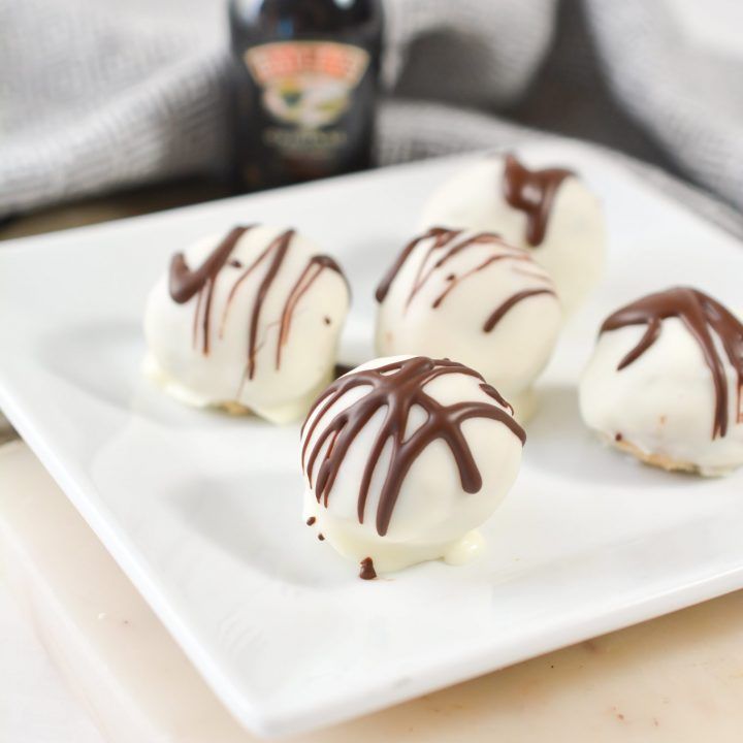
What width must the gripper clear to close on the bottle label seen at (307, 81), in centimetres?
around 2.6 cm
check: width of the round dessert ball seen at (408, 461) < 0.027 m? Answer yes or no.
no
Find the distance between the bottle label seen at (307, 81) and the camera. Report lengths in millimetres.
around 446 mm
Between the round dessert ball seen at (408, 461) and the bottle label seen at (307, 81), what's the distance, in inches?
around 6.3 in
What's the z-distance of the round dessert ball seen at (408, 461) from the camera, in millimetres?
around 310 mm
